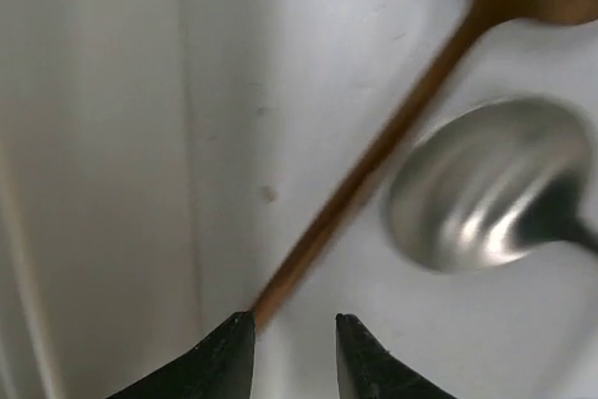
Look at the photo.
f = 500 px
If the silver spoon at (490, 191) were pushed sideways until it fit snugly against the slim copper handle at (362, 179), which way would it travel in the photo, left or right? -> Left
Moving the slim copper handle at (362, 179) only sideways to close the gap with the silver spoon at (490, 191), does it go right or left? -> Right
